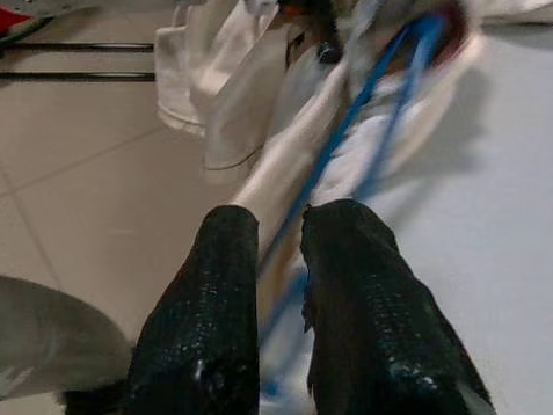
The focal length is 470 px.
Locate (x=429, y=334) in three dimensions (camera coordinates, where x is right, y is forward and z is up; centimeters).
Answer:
(2.0, 6.4, -1.6)

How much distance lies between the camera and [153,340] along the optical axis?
64mm

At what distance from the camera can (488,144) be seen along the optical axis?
268 millimetres

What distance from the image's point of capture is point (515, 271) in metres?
0.219

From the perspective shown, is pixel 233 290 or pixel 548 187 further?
pixel 548 187

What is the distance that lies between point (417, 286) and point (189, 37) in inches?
12.80

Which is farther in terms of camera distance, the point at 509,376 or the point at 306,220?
the point at 509,376

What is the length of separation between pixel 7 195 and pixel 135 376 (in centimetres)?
116.6

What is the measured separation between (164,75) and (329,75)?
19.0 centimetres

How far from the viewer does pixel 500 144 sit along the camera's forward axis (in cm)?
26.9

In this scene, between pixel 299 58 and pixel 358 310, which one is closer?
pixel 358 310

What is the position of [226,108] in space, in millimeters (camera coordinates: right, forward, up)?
(-35, 317, 68)

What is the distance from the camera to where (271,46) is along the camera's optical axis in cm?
28.3

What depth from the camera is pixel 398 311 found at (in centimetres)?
6.6

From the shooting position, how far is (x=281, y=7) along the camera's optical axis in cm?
24.3

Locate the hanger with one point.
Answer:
(348,119)

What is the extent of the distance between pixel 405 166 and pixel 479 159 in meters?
0.045

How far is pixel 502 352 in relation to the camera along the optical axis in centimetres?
19.4
